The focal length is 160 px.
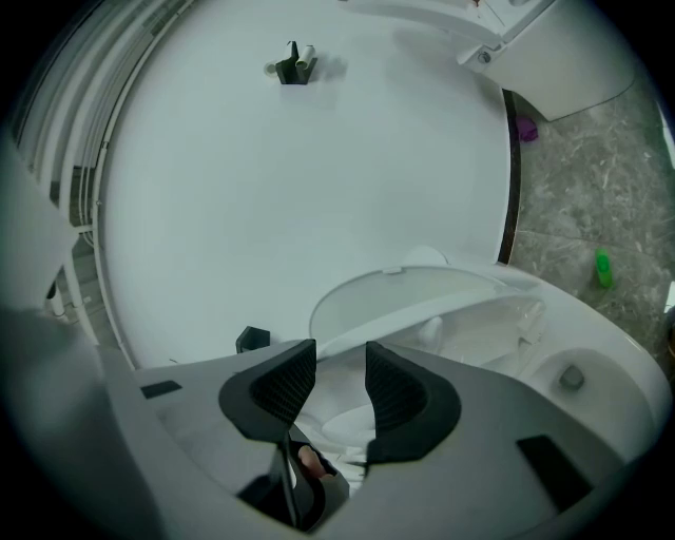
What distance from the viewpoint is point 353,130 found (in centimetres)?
40.7

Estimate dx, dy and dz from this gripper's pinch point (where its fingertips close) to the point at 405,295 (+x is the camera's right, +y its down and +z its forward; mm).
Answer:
(104, -9, 109)

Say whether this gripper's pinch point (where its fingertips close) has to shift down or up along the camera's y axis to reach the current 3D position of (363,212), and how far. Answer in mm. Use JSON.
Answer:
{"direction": "up", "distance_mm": 213}

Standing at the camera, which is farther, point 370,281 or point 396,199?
point 396,199

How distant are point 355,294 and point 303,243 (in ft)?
1.01

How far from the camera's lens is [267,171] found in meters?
0.43

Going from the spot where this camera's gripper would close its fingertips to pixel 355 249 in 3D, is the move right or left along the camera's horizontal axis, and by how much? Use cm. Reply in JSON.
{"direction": "right", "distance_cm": 6.5}

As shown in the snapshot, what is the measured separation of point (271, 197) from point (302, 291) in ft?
1.04

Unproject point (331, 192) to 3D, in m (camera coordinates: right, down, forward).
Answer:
(-0.017, -0.218, 0.451)

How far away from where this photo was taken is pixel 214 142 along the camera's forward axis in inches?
15.44

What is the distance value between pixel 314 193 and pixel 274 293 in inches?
13.88

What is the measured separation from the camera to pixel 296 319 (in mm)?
547

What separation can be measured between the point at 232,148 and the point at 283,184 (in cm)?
23.7

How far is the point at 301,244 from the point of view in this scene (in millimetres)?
485

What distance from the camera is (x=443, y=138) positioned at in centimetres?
40.9

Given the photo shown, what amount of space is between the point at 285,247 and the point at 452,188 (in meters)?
0.60

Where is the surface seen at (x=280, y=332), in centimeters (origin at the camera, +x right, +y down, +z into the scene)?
(-21.7, 25.6, 55.8)

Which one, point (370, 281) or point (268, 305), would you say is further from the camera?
point (268, 305)

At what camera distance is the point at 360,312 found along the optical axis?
235 millimetres

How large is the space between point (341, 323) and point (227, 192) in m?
0.53

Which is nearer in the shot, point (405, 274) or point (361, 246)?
point (405, 274)

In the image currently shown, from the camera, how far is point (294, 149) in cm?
41.7

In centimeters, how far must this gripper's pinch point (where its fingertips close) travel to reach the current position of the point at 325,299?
13.6

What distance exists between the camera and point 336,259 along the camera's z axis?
49.9cm

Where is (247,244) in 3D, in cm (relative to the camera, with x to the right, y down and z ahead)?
(-29.5, -6.9, 48.0)
